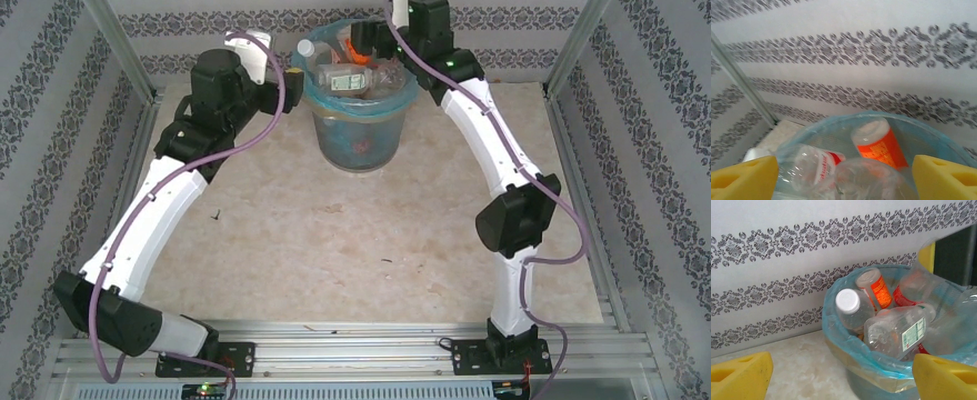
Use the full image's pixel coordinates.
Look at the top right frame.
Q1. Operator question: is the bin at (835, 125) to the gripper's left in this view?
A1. yes

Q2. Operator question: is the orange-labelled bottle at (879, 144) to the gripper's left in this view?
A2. no

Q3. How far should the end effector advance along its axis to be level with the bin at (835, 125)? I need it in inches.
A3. About 6.1 inches.

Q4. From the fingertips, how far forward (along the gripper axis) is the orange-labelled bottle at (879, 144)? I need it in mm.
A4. Something like 103 millimeters.

